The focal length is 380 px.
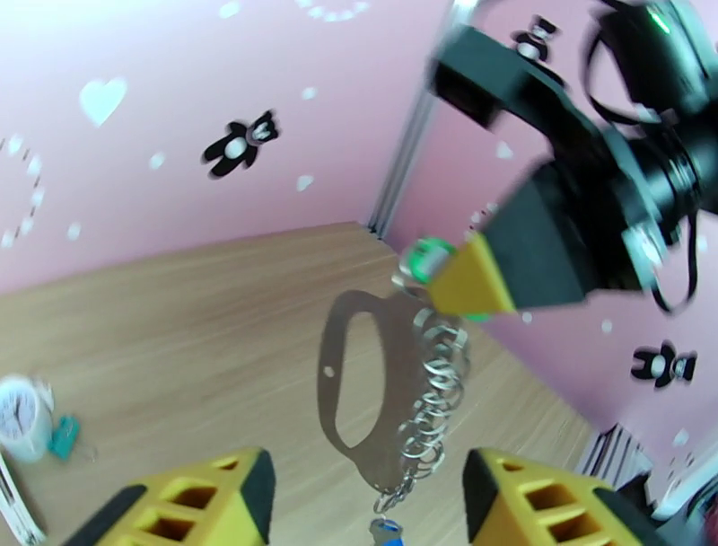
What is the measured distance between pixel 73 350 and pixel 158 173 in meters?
0.30

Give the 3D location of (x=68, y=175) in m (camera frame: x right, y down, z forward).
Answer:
(-0.429, -0.153, 0.384)

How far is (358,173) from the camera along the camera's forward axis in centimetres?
81.7

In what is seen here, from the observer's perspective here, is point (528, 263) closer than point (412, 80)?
Yes

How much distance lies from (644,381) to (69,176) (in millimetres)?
1033

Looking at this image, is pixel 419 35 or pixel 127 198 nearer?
pixel 127 198

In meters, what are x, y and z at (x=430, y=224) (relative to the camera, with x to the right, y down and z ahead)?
(0.145, -0.132, 0.858)

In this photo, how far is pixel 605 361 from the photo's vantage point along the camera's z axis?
1.996 ft

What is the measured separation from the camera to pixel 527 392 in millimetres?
589

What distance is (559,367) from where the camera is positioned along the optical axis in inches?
26.85

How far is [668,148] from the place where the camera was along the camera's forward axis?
0.442ft

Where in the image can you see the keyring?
[355,385]

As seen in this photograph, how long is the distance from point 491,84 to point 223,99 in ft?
1.62

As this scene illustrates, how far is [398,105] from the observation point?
764 mm

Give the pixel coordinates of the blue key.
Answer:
(387, 531)

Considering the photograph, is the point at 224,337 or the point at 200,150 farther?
the point at 200,150

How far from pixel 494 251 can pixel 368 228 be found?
0.82 meters

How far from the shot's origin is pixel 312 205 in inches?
30.81

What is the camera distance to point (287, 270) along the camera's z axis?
0.66 meters
